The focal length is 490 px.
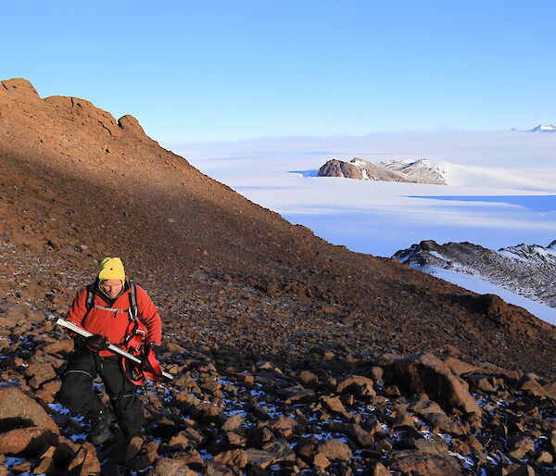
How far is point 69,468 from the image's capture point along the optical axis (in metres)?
3.14

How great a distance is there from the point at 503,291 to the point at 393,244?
15233 millimetres

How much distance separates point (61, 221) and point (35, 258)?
237 centimetres

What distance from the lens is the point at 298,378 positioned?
628 centimetres

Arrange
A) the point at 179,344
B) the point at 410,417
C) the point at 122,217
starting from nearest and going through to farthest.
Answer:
the point at 410,417 → the point at 179,344 → the point at 122,217

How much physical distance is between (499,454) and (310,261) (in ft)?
33.2

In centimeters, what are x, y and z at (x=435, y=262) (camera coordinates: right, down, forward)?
(820, 127, 2525)

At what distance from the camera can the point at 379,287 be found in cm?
1370

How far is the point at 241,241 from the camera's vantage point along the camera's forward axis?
15.0 meters

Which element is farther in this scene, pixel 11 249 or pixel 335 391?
pixel 11 249

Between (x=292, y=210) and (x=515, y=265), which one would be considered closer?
(x=515, y=265)

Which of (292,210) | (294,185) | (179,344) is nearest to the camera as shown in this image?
(179,344)

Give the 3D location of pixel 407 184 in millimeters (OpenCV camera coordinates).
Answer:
(20310, -8371, 76438)

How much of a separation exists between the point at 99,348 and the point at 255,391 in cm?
227

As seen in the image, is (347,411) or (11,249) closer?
(347,411)

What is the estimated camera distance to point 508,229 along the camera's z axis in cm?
4384

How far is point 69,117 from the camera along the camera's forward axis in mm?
18250

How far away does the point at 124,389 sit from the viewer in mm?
4227

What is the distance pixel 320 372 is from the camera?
662 centimetres

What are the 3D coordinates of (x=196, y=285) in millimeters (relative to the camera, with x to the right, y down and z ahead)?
(-1764, 1038, 10586)

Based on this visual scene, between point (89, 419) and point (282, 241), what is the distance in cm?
1185

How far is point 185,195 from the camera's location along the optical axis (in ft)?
56.2

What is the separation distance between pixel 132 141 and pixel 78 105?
2.48 meters
